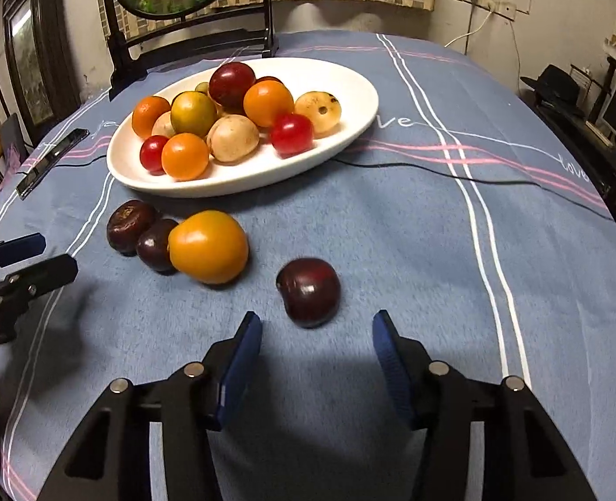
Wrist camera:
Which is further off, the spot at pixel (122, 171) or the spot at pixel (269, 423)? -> spot at pixel (122, 171)
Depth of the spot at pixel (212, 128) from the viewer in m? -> 0.177
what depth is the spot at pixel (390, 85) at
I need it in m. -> 0.273
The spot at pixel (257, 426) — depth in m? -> 0.098
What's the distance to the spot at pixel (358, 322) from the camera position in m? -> 0.124
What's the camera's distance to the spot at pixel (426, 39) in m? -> 0.760
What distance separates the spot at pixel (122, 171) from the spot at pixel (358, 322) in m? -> 0.200
